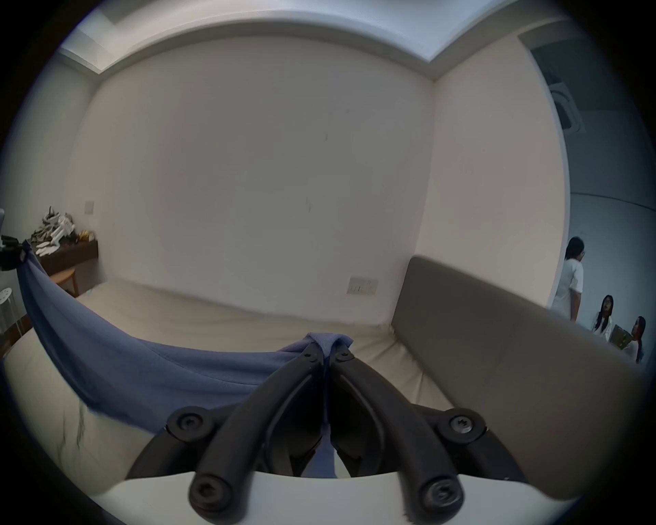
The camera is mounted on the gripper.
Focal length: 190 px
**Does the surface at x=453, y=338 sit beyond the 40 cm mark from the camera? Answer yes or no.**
Yes

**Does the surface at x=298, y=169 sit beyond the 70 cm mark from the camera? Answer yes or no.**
Yes

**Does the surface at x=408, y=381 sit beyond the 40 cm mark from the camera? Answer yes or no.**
Yes

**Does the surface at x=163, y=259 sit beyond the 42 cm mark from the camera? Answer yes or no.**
Yes

